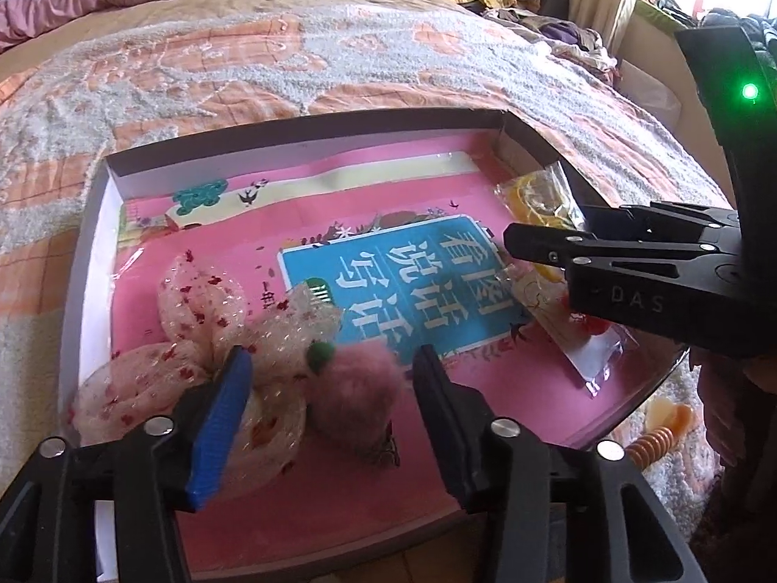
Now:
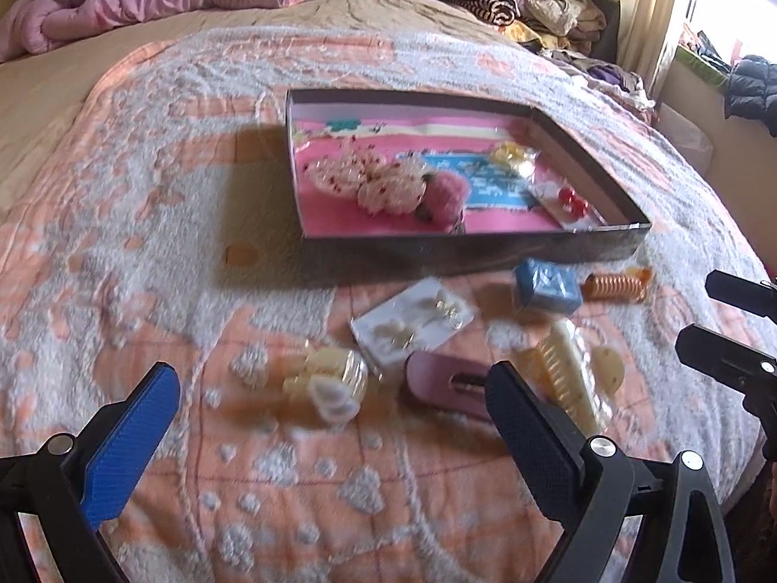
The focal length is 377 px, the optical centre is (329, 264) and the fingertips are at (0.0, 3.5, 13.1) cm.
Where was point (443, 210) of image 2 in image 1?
[351, 439]
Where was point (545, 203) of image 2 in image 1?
[538, 316]
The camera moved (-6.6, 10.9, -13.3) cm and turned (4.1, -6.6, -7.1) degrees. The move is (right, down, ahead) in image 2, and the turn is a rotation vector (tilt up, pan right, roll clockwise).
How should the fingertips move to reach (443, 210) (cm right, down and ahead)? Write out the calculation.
Match in image 1: (351, 439)
Lens distortion: small
Corrected for the turn = (351, 439) rotated by (-4.1, 6.6, 7.1) degrees = (372, 479)
Disparity in y = 479 - 210 = 269 px
Pixels from centre = 479 - 264 = 215 px
Depth = (focal length · move down - pixels from centre · move ahead) / disparity = (377 · 10.9 - 215 · (-13.3)) / 269 = (4109.3 - (-2859.5)) / 269 = 6968.8 / 269 = 25.9 cm
Right of the camera ≈ 8.2 cm
Down from the camera ≈ -3.8 cm
Offset = (right, down, depth) - fingertips = (8.2, -3.8, 25.9) - (0.0, 3.5, 13.1) = (8.2, -7.3, 12.8) cm
Would the fingertips close on that exact spot? no
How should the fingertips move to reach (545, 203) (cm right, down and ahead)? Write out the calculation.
Match in image 1: (538, 316)
Lens distortion: too large to triangulate
Depth by eye ≈ 28.9 cm
Right of the camera ≈ 19.0 cm
Down from the camera ≈ -5.3 cm
Offset = (right, down, depth) - fingertips = (19.0, -5.3, 28.9) - (0.0, 3.5, 13.1) = (19.0, -8.8, 15.8) cm
Would the fingertips close on that exact spot? no
